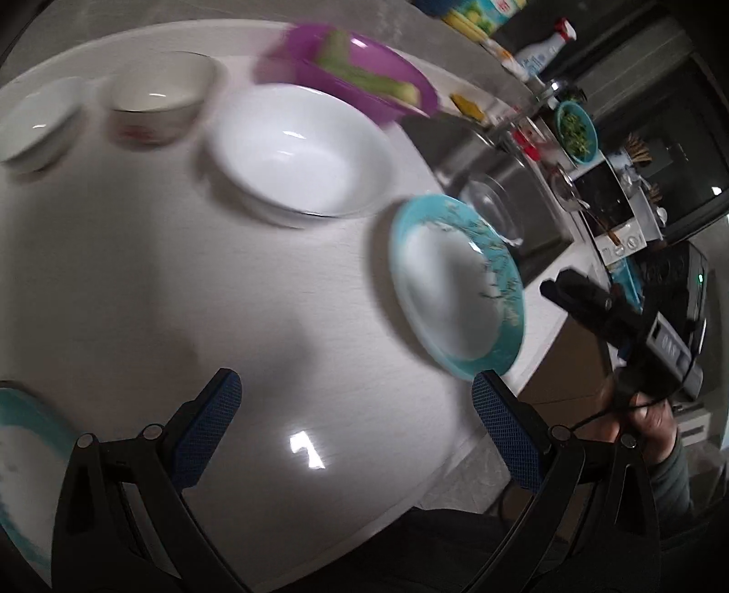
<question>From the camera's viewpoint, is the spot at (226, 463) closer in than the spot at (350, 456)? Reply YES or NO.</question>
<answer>YES</answer>
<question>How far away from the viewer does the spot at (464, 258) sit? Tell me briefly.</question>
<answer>Approximately 36.7 centimeters.</answer>
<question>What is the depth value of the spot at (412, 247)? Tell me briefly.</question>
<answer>About 33.3 centimeters.</answer>
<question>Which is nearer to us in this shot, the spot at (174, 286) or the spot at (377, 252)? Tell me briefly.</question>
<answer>the spot at (174, 286)</answer>
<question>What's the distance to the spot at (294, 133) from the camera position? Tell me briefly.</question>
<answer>It's roughly 31.2 centimeters from the lens.</answer>
